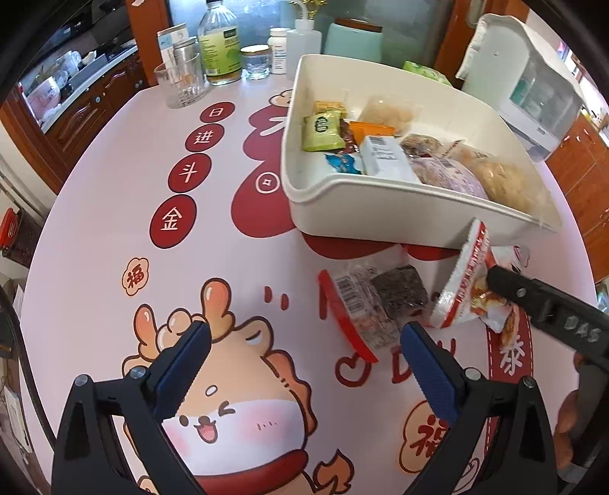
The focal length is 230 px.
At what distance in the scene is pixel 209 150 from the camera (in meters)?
0.252

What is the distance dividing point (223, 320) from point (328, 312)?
0.084 meters

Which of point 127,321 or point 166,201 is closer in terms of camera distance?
point 127,321

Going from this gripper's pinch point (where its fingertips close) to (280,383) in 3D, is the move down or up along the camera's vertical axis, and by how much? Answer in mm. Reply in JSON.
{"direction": "down", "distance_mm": 60}

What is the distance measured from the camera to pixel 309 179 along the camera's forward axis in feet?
0.760

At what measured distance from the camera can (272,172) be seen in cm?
23.8

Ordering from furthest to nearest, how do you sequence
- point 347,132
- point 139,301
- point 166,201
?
point 347,132 > point 166,201 > point 139,301

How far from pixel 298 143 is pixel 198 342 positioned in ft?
0.635

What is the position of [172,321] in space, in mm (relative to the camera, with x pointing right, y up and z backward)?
(-111, -54, -171)

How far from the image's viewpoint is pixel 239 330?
6.79 inches

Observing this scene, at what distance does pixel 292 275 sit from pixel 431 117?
0.331m

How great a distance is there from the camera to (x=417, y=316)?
0.587ft

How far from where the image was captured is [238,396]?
0.497 ft

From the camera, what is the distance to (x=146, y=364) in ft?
0.503

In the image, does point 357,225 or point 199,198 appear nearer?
point 357,225

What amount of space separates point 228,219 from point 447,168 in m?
0.220

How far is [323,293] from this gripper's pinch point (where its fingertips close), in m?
0.060

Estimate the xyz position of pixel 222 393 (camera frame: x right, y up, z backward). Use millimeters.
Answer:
(-62, -104, -151)

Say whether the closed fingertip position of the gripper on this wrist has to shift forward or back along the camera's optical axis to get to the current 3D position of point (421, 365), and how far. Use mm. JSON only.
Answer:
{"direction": "back", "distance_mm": 46}

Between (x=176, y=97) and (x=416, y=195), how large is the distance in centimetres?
41.0

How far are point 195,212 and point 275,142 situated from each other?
12.9cm

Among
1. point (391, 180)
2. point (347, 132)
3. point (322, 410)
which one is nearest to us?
point (391, 180)

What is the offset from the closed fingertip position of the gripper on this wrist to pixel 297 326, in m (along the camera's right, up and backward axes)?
(-0.004, -0.019, -0.046)

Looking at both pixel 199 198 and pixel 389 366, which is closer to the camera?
pixel 389 366

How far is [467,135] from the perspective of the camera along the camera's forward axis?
29.0 cm

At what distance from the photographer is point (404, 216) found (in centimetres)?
16.0

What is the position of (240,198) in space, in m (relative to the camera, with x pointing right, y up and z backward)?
(-0.062, 0.059, -0.222)
